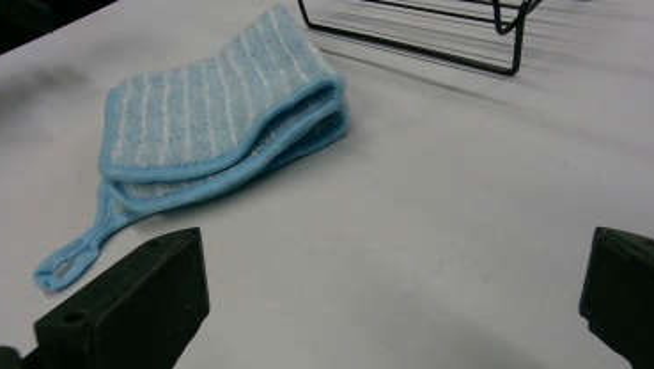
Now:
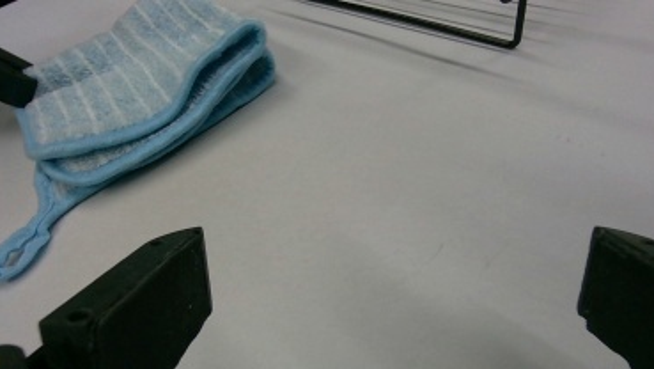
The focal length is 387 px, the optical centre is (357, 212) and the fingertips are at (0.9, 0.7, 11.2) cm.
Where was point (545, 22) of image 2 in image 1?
[542, 50]
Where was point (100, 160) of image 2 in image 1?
[157, 191]
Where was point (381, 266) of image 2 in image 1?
[386, 282]
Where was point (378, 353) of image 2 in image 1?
[380, 364]
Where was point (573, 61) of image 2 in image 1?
[569, 87]
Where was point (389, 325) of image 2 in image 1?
[390, 337]
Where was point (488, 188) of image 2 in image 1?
[488, 209]
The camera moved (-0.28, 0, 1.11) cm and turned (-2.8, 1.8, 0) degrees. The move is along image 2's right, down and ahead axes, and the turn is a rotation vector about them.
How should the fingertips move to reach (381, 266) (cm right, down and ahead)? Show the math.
In image 1: (386, 282)
Lens distortion: small
Corrected for the turn = (386, 282) rotated by (2.8, -1.8, 0) degrees = (374, 263)
Parallax in x = 374 − 381 = -7 px, too small to triangulate
Depth ≈ 15.3 cm
Right of the camera = (x − centre x) × depth ÷ focal length = (381 − 357) × 15.3 ÷ 387 = 0.9 cm
Down from the camera = (y − centre y) × depth ÷ focal length = (266 − 212) × 15.3 ÷ 387 = 2.1 cm
Offset = (right, down, depth) − fingertips = (0.9, 2.1, 15.3) − (0.9, 0.7, 11.2) = (0.0, 1.4, 4.1) cm
Between the fingers? no
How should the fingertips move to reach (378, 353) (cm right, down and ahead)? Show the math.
In image 1: (380, 364)
Lens distortion: small
Corrected for the turn = (380, 364) rotated by (2.8, -1.8, 0) degrees = (368, 342)
Parallax in y = 342 − 353 = -11 px
Pixels from centre = 342 − 212 = 130 px
Depth = (focal length × move down − pixels from centre × move ahead) ÷ parallax = (387 × 0 − 130 × 1.11) ÷ (-11) = (0 − 144.3) ÷ (-11) = -144.3 ÷ (-11) = 13.1 cm
Right of the camera = (x − centre x) × depth ÷ focal length = (378 − 357) × 13.1 ÷ 387 = 0.7 cm
Down from the camera = (y − centre y) × depth ÷ focal length = (353 − 212) × 13.1 ÷ 387 = 4.8 cm
Offset = (right, down, depth) − fingertips = (0.7, 4.8, 13.1) − (0.9, 0.7, 11.2) = (-0.2, 4.1, 1.9) cm
Between the fingers? no
